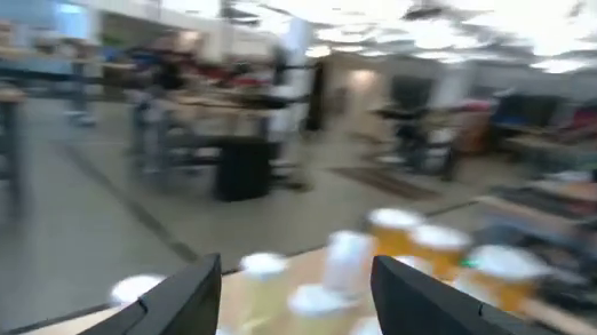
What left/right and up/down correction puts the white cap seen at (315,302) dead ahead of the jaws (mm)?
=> 15 millimeters to the right and 68 millimeters down
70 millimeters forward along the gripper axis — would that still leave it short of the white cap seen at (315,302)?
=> Yep
